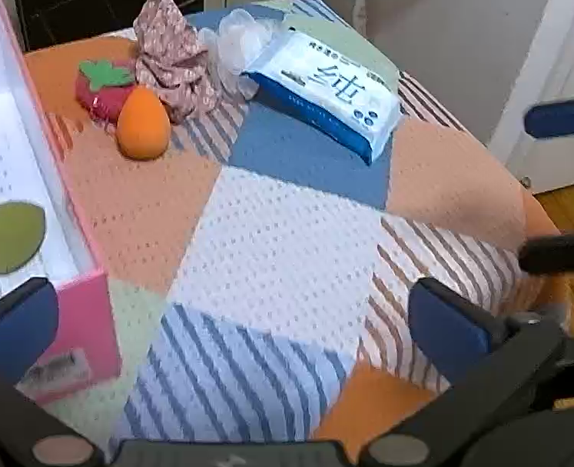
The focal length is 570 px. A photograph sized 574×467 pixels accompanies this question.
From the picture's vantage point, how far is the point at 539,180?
1.33 m

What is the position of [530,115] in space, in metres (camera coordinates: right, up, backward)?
(0.116, 0.052, -0.251)

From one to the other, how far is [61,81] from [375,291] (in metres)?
0.32

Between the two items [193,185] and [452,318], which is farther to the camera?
[193,185]

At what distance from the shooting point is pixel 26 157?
1.315ft

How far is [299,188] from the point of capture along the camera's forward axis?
0.42m

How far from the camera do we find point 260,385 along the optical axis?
32.5cm

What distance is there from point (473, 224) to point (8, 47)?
361mm

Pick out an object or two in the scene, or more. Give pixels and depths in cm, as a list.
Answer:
- orange carrot (144,130): 39.9 cm
- pink box (86,322): 24.9 cm

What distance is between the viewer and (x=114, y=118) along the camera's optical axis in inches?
16.62

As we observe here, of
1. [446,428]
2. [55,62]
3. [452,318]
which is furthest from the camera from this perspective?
[55,62]

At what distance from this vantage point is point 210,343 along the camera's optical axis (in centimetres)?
33.7

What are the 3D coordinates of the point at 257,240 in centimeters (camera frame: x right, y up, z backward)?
(-2.0, -0.5, -38.9)

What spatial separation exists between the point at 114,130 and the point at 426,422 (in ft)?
1.34

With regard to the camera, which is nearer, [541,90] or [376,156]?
[376,156]

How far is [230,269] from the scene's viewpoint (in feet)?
1.22

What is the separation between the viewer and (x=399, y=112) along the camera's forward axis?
49.3cm

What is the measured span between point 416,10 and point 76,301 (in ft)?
3.96
